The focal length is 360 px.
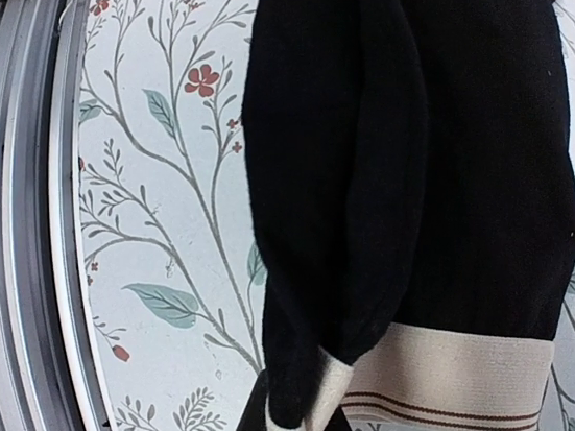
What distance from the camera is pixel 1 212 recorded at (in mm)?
147

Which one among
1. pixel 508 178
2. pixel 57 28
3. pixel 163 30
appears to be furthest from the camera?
pixel 57 28

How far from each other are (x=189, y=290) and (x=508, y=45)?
0.550 feet

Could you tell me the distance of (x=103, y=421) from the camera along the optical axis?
0.15m

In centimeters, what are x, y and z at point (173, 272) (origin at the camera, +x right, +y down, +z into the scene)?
(-4.4, 2.3, 13.3)

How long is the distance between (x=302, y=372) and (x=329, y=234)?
3.7 cm

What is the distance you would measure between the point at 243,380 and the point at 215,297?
0.03 metres

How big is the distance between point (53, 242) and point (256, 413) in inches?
5.89

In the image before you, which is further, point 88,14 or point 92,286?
point 88,14

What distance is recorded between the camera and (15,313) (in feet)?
0.45

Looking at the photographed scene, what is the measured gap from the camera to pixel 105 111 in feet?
0.48

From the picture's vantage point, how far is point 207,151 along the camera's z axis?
0.14 meters

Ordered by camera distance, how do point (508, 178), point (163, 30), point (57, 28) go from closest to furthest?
point (508, 178), point (163, 30), point (57, 28)

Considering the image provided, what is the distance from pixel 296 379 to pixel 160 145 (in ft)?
0.35

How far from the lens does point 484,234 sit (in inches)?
4.52

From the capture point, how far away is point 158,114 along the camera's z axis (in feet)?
0.47

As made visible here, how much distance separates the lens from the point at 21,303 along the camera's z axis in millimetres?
141

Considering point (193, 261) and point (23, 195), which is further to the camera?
point (23, 195)

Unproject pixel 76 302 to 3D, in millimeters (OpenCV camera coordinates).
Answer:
(-109, 46, 158)

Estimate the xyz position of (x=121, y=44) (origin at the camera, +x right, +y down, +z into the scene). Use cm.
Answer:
(-8.3, -8.5, 15.0)

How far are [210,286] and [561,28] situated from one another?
8.28 inches

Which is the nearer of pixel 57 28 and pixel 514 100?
pixel 514 100

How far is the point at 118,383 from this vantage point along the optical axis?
129 mm
